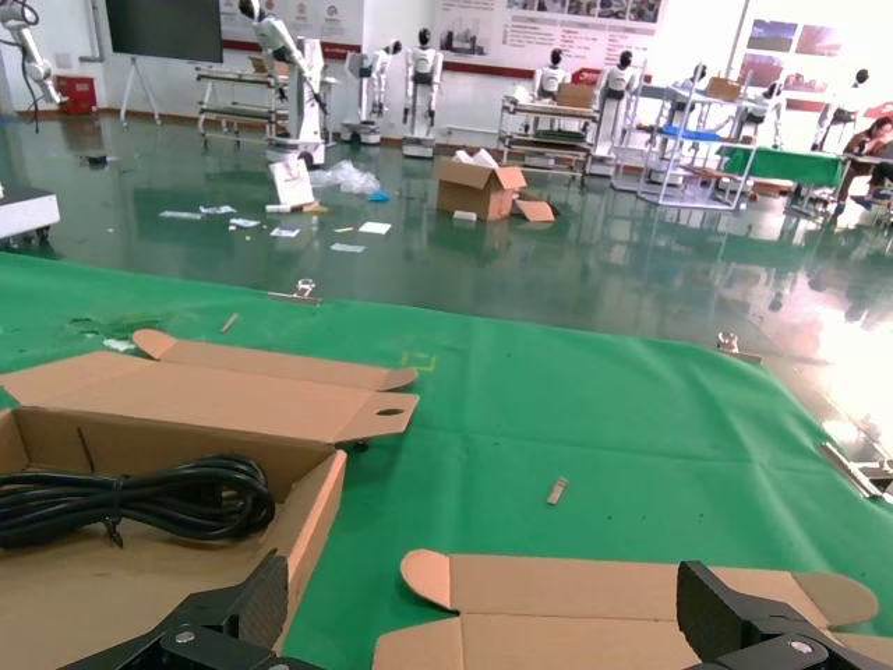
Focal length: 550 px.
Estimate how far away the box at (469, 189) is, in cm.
418.7
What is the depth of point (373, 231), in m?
3.543
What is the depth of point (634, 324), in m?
2.669
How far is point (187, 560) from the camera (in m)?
0.344
